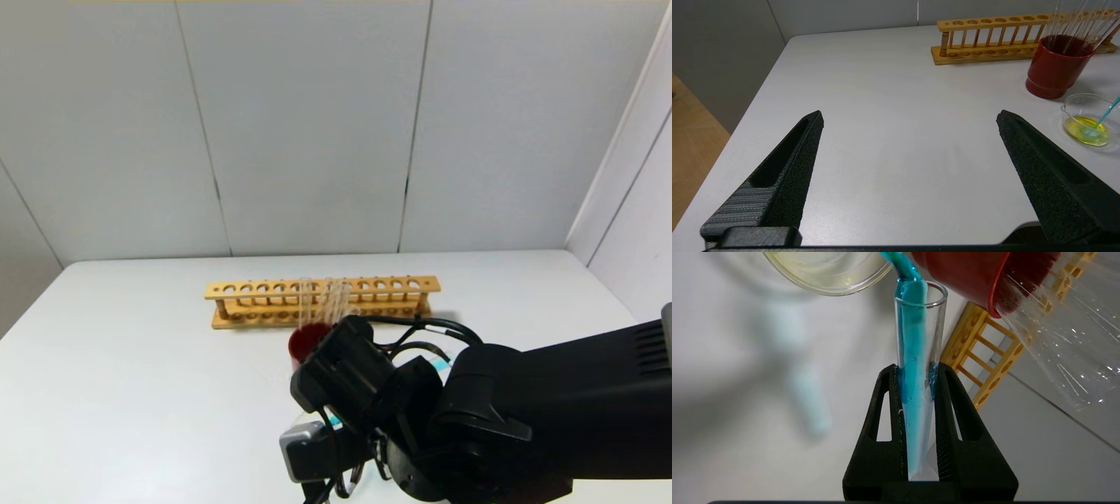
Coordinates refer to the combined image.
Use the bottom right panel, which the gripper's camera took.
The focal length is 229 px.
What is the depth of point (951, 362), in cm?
35.8
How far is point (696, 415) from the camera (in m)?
0.165
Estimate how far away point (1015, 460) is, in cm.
51.7
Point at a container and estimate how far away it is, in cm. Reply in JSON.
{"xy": [826, 276], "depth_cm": 16.2}
